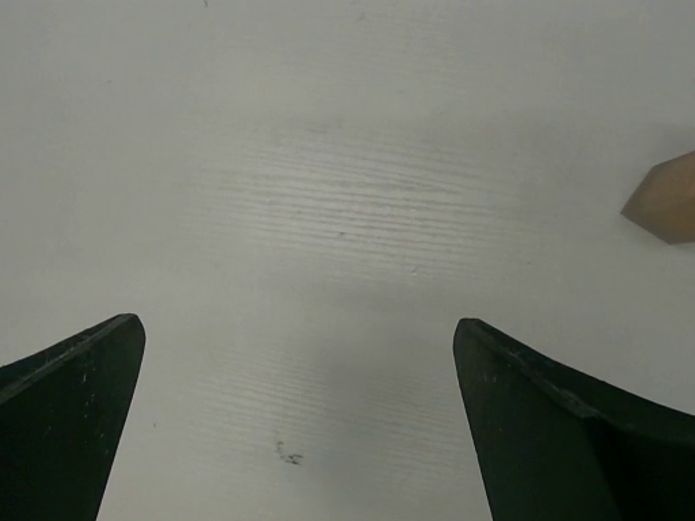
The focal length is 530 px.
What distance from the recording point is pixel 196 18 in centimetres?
30.6

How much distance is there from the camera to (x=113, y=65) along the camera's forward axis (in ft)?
1.016

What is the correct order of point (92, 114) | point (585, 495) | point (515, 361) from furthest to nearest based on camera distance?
point (92, 114) → point (515, 361) → point (585, 495)

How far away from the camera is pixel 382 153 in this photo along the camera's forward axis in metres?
0.298

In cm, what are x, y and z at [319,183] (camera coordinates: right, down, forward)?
(-1.6, -4.3, 30.0)

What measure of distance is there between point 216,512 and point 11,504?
0.242 meters

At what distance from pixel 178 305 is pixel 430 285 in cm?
14.5

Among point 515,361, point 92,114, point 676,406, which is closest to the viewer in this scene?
point 515,361

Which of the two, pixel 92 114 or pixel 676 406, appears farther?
pixel 92 114

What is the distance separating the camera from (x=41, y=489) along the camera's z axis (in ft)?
0.305

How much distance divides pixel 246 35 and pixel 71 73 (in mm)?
110

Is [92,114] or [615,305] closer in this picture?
[615,305]

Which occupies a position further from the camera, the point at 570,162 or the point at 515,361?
the point at 570,162

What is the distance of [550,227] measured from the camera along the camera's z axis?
291 millimetres

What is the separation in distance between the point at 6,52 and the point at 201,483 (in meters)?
0.289

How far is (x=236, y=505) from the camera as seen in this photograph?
30.0 cm

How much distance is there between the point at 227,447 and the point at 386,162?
0.186 meters

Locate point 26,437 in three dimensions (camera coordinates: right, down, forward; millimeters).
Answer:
(-56, 31, 88)

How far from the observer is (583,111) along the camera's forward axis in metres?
0.291

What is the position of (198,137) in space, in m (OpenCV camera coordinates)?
(-0.087, -0.071, 0.305)

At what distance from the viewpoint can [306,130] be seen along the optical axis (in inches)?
11.85

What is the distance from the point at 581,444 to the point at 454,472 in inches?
9.10

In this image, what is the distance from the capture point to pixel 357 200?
298 mm
